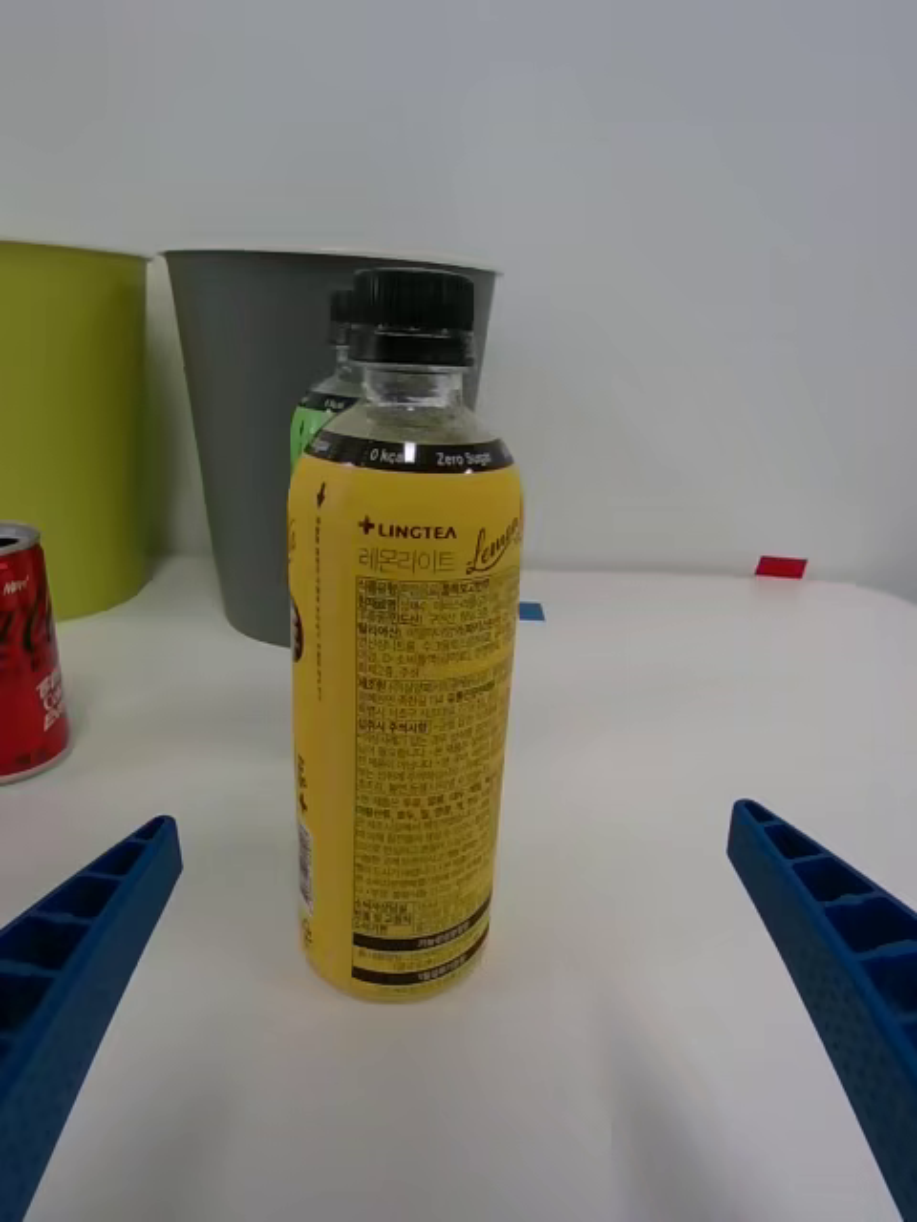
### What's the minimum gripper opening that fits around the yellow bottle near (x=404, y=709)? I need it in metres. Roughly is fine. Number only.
0.06

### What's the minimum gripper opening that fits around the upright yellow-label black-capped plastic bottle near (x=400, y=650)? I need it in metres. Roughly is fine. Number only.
0.06

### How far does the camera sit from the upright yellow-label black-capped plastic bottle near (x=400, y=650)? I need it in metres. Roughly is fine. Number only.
0.18

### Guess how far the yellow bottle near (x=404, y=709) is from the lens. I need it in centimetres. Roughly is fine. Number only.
19

